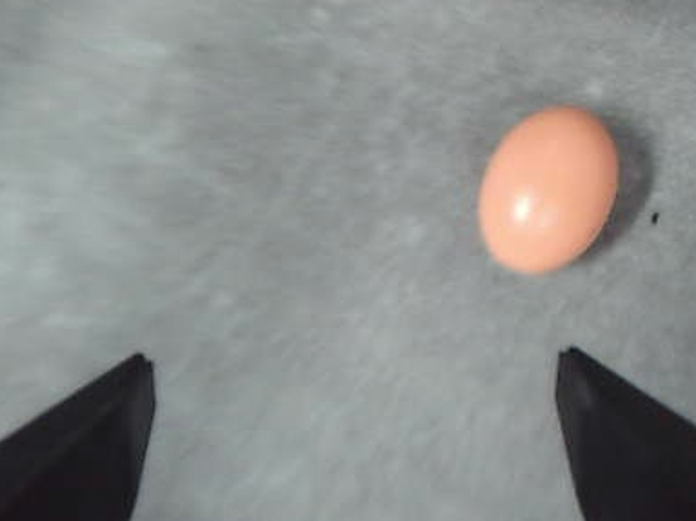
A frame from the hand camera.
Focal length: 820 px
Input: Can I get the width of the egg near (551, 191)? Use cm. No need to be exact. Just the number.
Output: 4
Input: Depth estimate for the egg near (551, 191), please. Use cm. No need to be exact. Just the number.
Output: 26
